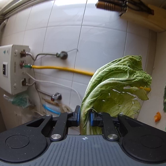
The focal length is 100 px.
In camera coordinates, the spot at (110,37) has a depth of 17.1 inches.
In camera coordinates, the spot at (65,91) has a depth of 22.4 inches.
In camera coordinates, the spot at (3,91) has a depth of 21.6 inches.
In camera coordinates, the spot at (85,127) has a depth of 4.2 inches.
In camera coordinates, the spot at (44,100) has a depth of 24.7 inches.
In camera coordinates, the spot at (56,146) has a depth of 1.8 inches.
